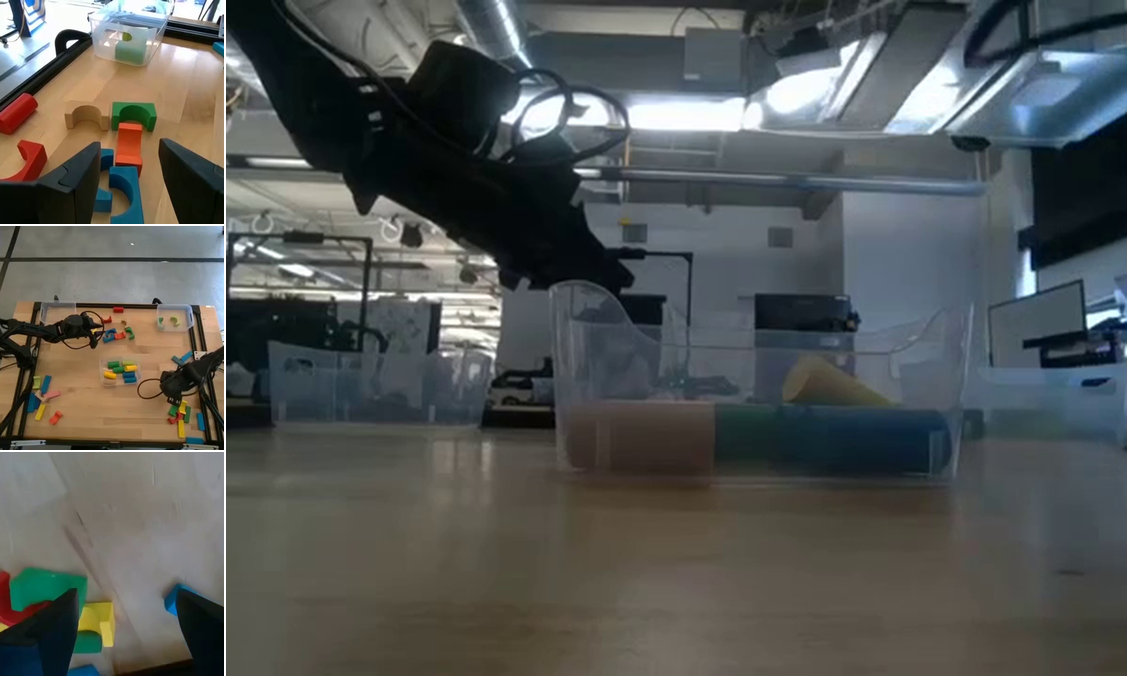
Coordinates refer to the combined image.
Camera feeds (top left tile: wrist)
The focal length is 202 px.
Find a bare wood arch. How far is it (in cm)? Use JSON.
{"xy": [87, 116], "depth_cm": 30.1}
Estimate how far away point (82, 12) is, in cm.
318.6
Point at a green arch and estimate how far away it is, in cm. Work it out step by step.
Location: (133, 116)
Opposite edges: (112, 115), (156, 117)
Size in the image = √((156 - 112)² + (117 - 115)²) = 44 px
Physical size ≈ 6.0 cm
Depth = focal length · physical size / size in the image = 202 · 6.0 / 44 = 27.5 cm
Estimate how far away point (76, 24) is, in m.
2.88
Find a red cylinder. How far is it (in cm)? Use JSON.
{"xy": [15, 113], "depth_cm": 28.2}
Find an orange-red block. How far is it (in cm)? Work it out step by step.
Location: (129, 144)
Opposite edges: (116, 147), (140, 150)
Size in the image = √((140 - 116)² + (150 - 147)²) = 24 px
Physical size ≈ 3.0 cm
Depth = focal length · physical size / size in the image = 202 · 3.0 / 24 = 25.2 cm
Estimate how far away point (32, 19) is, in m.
2.54
